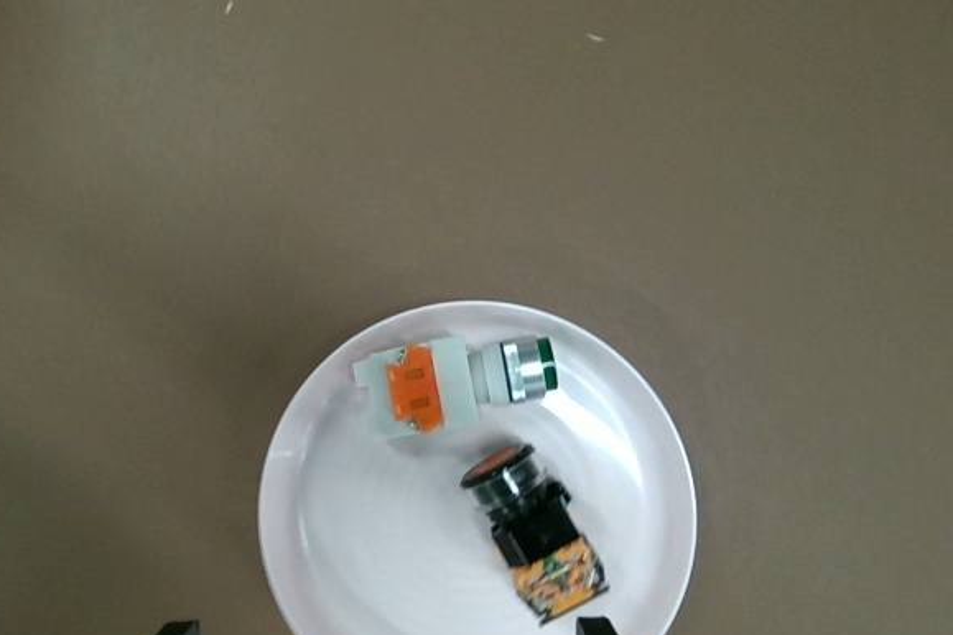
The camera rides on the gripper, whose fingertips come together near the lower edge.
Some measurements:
Input: From the wrist camera view, how far is the plate at (379, 576) from the fingertips? In centimetres, please. A rough figure will do. Format: JSON
Output: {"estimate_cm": 13}
